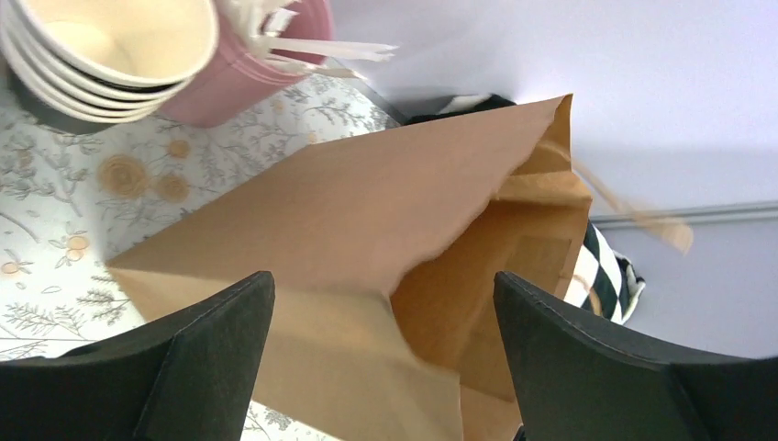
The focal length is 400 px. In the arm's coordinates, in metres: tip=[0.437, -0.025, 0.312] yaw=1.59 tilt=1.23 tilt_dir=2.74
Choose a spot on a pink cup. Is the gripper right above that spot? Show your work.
Pink cup: pixel (236, 82)
Spot straight below the gripper: (303, 277)
Gap right in the image ≈ 0.020 m (measured parallel to the ground, though from here the point appears left of the landing spot)
Gap up in the image ≈ 0.151 m
Image right, in the arm's axes = (cos(yaw), sin(yaw)) = (cos(1.59), sin(1.59)) = (-0.019, 1.000)
Image up, in the arm's axes = (-sin(yaw), cos(yaw)) = (-1.000, -0.019)
Move = gap right × image right + gap up × image up = 0.020 × (-0.019, 1.000) + 0.151 × (-1.000, -0.019) = (-0.151, 0.017) m
Target = tip + move = (0.437, -0.025) + (-0.151, 0.017) = (0.286, -0.008) m
Distance to move = √((-0.151)² + 0.017²) = 0.152 m
Lined up (within 0.02 m)? 0.152 ≥ 0.02, so no
